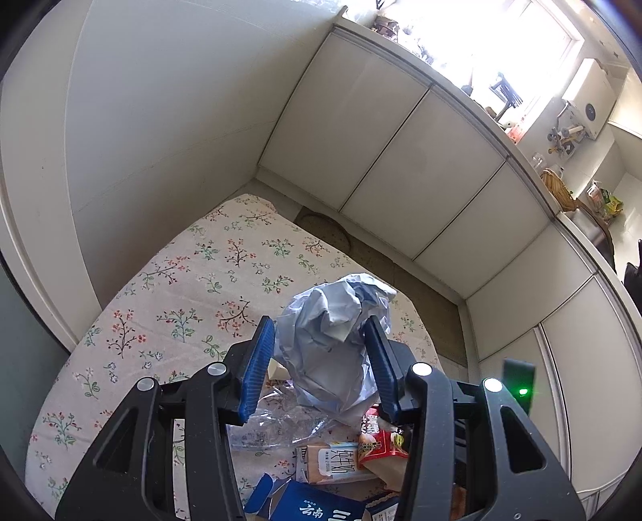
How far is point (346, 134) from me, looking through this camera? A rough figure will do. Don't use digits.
Eighty-one centimetres.

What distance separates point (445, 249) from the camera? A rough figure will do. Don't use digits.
One hundred centimetres.

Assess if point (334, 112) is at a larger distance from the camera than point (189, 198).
Yep.

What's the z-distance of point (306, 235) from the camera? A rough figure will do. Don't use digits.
Forty-eight centimetres.

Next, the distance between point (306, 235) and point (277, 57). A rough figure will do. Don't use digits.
Forty-nine centimetres.

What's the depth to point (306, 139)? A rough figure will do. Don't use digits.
Eighty-five centimetres.

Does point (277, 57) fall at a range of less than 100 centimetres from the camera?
Yep.

